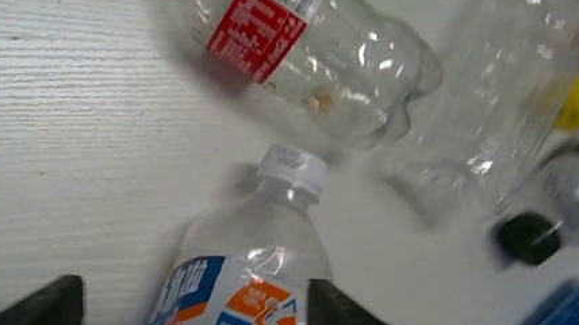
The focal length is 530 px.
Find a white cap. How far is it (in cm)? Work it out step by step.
Position in the image: (286, 163)
Endpoints: (264, 156), (326, 179)
Size in pixels = √((326 − 264)² + (179 − 156)²) = 66 px
Actual size ≈ 2.9 cm
Depth = focal length × actual size ÷ size in pixels = 530 × 2.9 ÷ 66 = 23.3 cm
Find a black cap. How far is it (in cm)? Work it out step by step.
Position in the image: (529, 240)
Endpoints: (516, 215), (542, 263)
Size in pixels = √((542 − 516)² + (263 − 215)²) = 55 px
Actual size ≈ 3.2 cm
Depth = focal length × actual size ÷ size in pixels = 530 × 3.2 ÷ 55 = 30.8 cm
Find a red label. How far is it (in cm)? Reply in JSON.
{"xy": [271, 12], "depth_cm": 21.2}
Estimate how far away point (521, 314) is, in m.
0.353
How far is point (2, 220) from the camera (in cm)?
23.3
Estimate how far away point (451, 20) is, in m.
0.317
